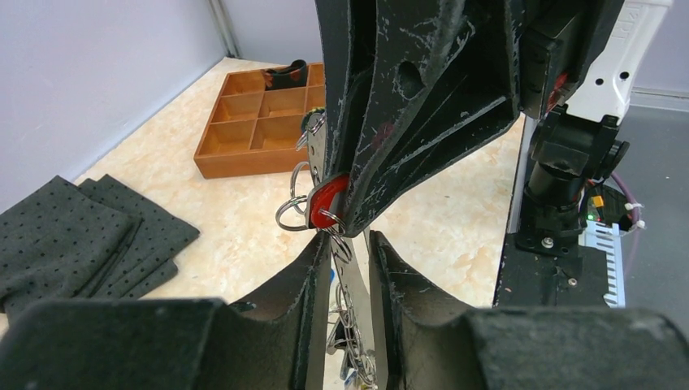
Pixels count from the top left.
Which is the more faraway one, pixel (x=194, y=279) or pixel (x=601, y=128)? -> pixel (x=194, y=279)
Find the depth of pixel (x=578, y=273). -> 40 cm
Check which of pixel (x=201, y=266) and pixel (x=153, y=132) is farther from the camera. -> pixel (x=153, y=132)
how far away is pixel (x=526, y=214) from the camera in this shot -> 46 cm
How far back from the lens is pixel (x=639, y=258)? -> 41 cm
